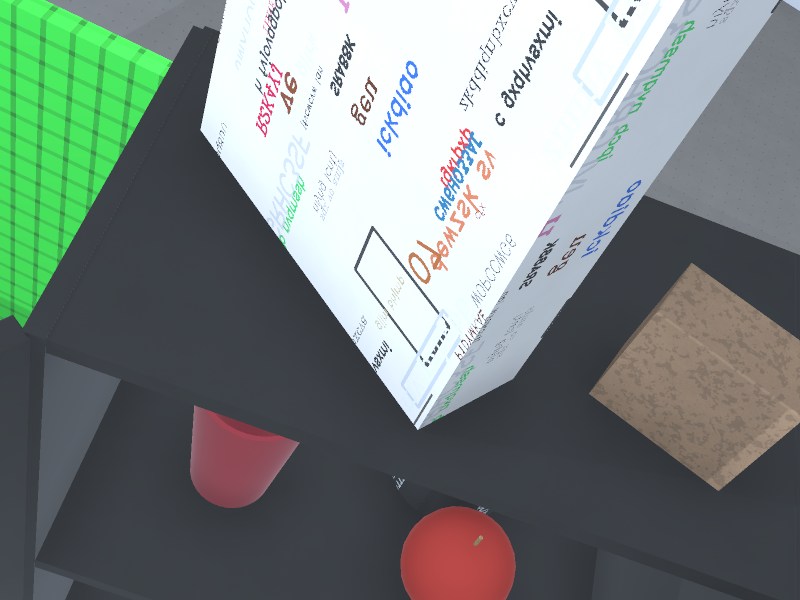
From this vantage point, how far off is point (x=187, y=40)?
A. 170.9 cm
B. 294.5 cm
C. 57.5 cm
D. 99.1 cm
C.
From this vantage point, how far off is point (x=579, y=116)?
A. 12.7 cm
B. 33.5 cm
C. 54.5 cm
D. 20.6 cm
B.
From this vantage point, how far off is the box at (x=706, y=379)?
A. 195.4 cm
B. 398.8 cm
C. 46.9 cm
D. 95.7 cm
C.
From this vantage point, how far off is point (x=573, y=144)?
A. 34.1 cm
B. 10.2 cm
C. 22.8 cm
D. 15.2 cm
A.
From this vantage point, how far off is point (x=415, y=130)?
A. 22.8 cm
B. 40.3 cm
B.
From this vantage point, how far off is point (x=615, y=0)?
A. 30.8 cm
B. 58.3 cm
A.
